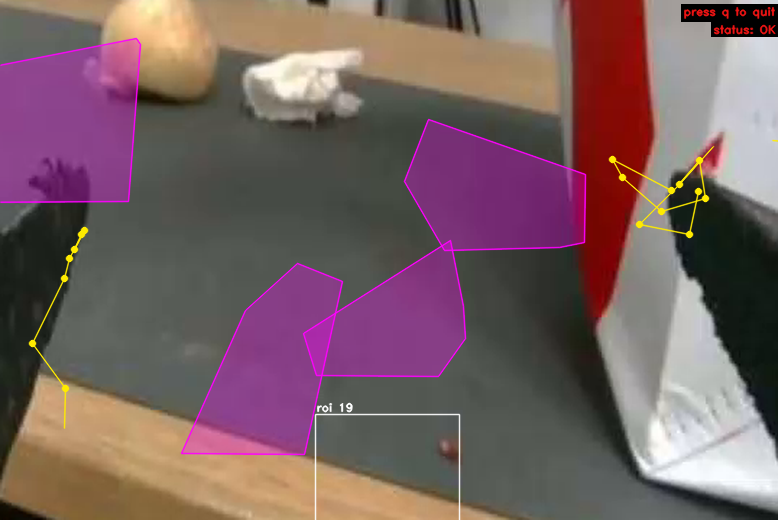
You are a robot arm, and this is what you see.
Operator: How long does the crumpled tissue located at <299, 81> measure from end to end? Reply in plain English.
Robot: It's about 2.7 inches long.
